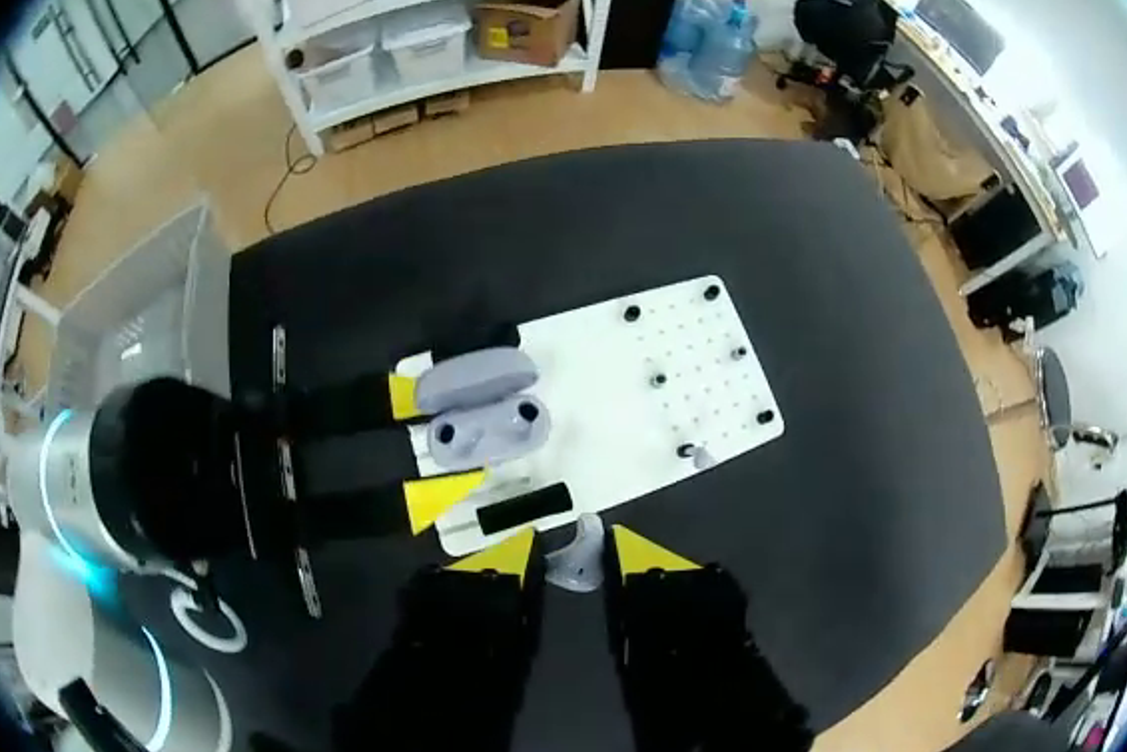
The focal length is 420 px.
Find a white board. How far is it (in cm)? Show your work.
Pixel: (619, 427)
Edges: (553, 316), (620, 504)
Size in pixels = √((620 − 553)² + (504 − 316)²) = 200 px
Physical size ≈ 16.0 cm
Distance from the camera = focal length × physical size / size in pixels = 420 × 16.0 / 200 = 33.6 cm
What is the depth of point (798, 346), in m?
0.374
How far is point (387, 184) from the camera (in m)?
1.248
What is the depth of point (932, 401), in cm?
38.1
